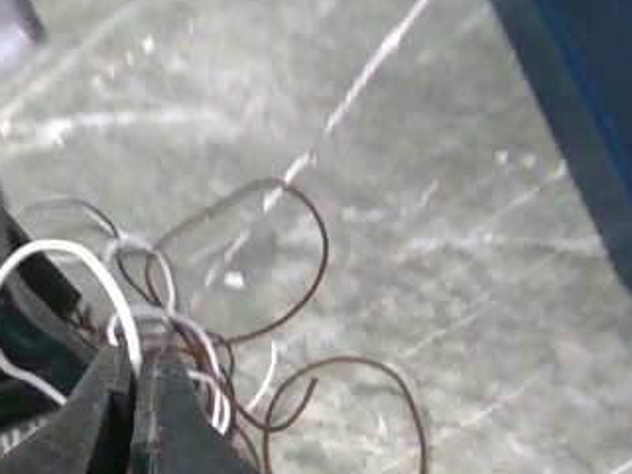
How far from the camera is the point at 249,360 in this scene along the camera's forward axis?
14.10 inches

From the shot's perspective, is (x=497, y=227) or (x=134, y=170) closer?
(x=497, y=227)

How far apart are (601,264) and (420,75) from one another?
0.109m

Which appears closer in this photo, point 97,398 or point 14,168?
point 97,398

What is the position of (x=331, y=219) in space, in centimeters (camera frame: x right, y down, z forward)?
(0.5, -0.7, 37.2)

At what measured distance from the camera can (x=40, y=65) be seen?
0.419 m

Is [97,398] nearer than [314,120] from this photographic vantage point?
Yes

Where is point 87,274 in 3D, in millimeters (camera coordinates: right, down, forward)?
(-106, 17, 382)

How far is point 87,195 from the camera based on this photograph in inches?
15.47

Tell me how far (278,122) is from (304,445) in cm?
14.3

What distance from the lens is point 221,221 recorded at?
1.244 ft

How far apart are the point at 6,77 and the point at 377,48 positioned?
0.185 meters

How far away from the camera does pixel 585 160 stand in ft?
1.110

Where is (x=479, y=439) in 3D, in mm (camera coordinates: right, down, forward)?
(60, 78, 337)

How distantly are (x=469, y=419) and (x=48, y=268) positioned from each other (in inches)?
6.80

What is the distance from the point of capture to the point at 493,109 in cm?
37.6

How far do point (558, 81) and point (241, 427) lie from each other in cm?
18.2

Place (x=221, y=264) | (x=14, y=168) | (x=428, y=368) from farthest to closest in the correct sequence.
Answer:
1. (x=14, y=168)
2. (x=221, y=264)
3. (x=428, y=368)

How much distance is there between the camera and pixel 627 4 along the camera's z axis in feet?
1.245

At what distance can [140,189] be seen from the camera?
389mm

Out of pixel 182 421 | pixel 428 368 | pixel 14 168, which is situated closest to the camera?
pixel 182 421

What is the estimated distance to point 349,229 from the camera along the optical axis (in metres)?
0.369

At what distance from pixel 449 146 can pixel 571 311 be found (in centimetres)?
8.3
